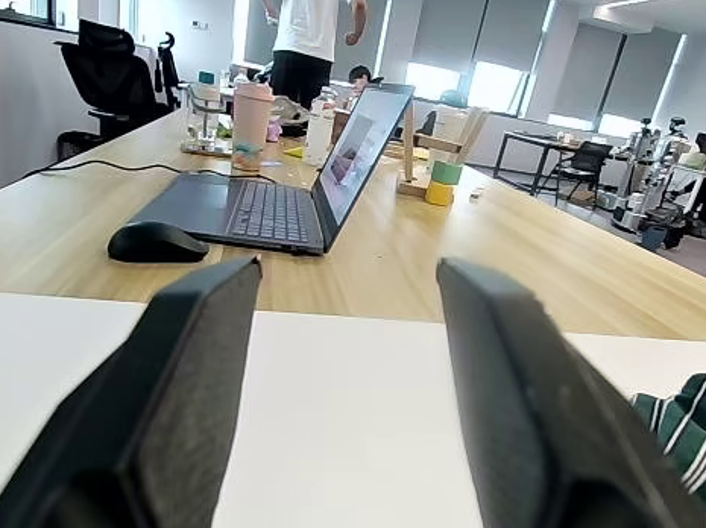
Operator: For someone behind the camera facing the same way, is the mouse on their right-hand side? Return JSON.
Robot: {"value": "no"}
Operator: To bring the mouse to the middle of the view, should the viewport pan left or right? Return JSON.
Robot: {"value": "left"}
